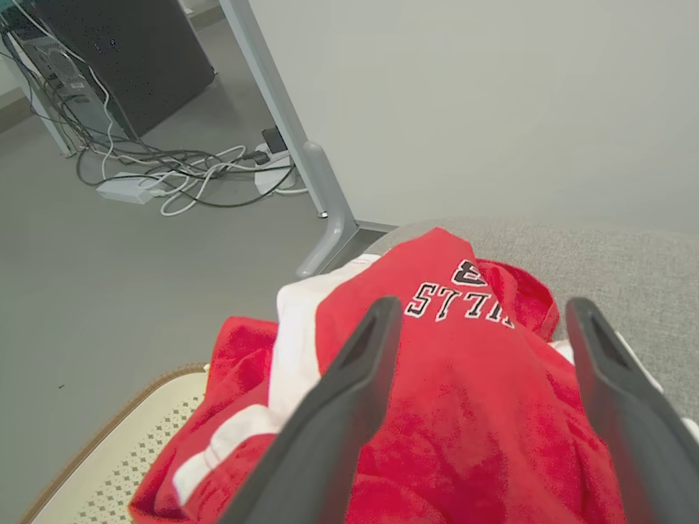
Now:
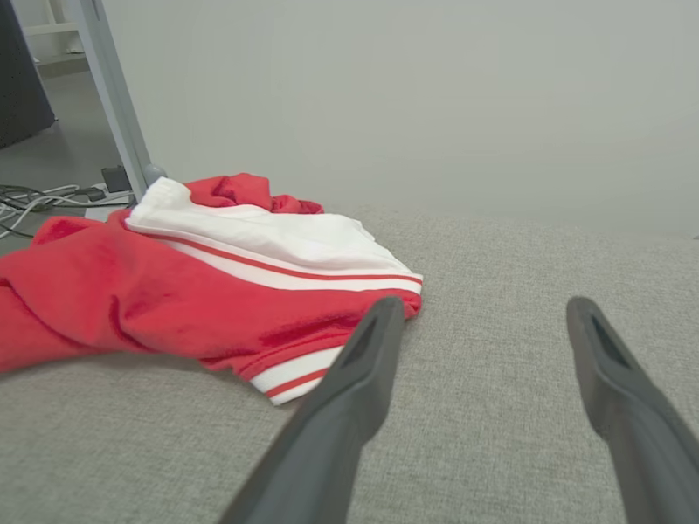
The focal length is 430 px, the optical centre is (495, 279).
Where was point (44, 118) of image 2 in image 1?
[206, 73]
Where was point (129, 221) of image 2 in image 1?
hidden
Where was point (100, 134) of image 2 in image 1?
[254, 86]
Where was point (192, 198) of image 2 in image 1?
hidden
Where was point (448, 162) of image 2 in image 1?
[641, 123]
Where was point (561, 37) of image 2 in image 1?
out of view
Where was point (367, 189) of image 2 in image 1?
[534, 160]
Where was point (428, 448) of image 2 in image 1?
out of view
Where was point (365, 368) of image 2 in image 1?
on the gripper
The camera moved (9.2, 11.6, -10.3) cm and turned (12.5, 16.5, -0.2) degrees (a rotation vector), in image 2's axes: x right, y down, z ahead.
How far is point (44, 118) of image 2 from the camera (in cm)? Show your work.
In image 1: (206, 73)
Lens distortion: too large to triangulate
Depth ≈ 135.2 cm
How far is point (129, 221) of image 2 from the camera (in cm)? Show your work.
In image 1: hidden, so can't triangulate
Depth ≈ 22.1 cm
